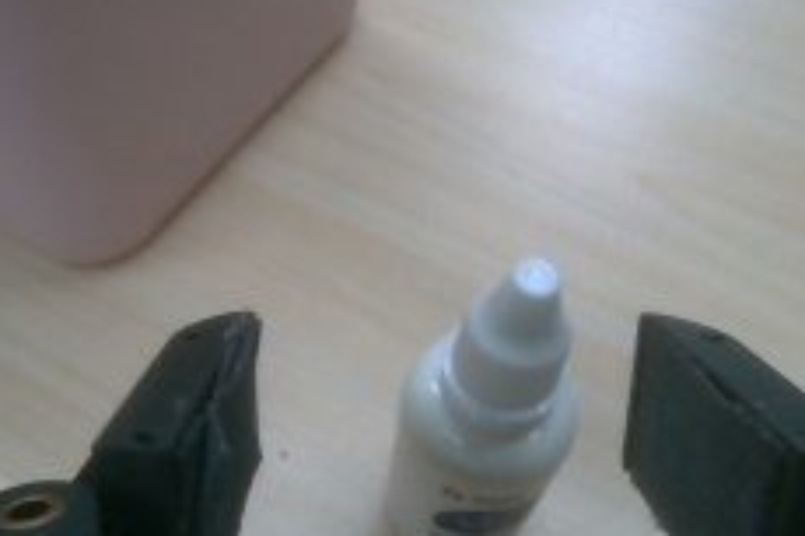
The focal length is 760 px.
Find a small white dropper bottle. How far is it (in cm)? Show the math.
Pixel: (481, 422)
Edges: (419, 367), (561, 462)
Size in pixels = √((561 − 419)² + (462 − 367)²) = 171 px
True size ≈ 2.8 cm
Distance from the camera = focal length × true size ÷ size in pixels = 760 × 2.8 ÷ 171 = 12.4 cm
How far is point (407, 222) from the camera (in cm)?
21.9
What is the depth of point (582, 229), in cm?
22.1
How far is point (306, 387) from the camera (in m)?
0.19
